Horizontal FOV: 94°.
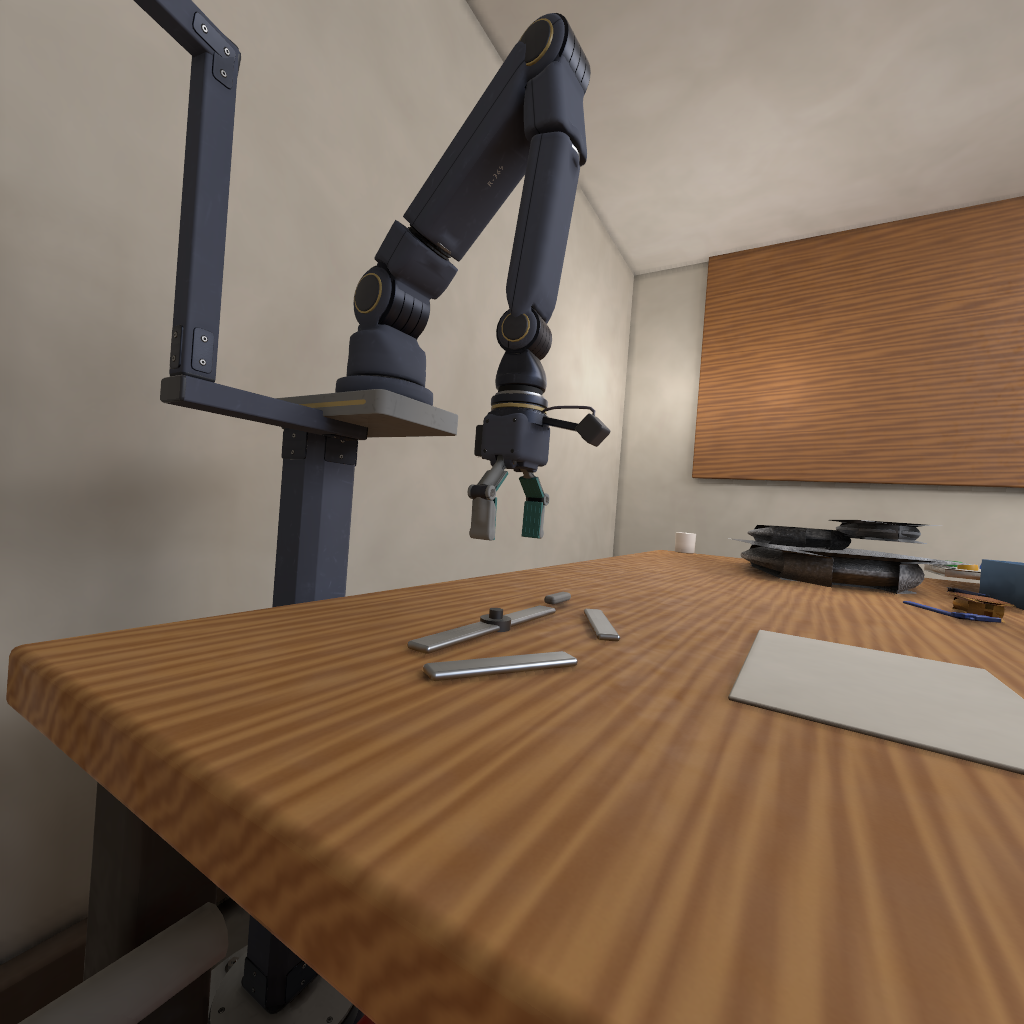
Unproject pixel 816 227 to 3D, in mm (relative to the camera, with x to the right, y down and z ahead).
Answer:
(1543, -1442, 2390)

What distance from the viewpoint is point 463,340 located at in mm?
1544

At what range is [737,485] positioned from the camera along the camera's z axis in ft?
8.71

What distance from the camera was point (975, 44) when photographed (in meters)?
1.46

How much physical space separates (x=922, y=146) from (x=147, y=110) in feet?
8.45

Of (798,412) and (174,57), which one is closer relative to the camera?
(174,57)

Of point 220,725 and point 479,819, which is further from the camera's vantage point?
point 220,725

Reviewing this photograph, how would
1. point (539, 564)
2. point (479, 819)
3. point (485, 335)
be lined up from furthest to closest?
point (539, 564) > point (485, 335) > point (479, 819)

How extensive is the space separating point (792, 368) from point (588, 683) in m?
2.69

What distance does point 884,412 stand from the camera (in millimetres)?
2291

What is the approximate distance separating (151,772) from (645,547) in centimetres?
283.9

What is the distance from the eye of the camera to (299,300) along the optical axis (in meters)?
1.04

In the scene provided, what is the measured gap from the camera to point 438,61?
1.36 m

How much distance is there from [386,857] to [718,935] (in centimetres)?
12.1

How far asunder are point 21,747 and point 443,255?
3.089ft

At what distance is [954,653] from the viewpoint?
0.59 meters

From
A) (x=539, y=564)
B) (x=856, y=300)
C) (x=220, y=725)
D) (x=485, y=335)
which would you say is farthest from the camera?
(x=856, y=300)

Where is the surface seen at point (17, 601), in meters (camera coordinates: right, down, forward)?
(-0.721, 0.130, 0.687)

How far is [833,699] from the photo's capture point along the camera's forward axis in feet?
1.26

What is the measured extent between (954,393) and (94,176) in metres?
3.04

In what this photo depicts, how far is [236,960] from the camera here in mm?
803

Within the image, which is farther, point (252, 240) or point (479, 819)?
point (252, 240)

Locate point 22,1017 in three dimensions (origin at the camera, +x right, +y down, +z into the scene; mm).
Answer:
(-711, 734, 685)
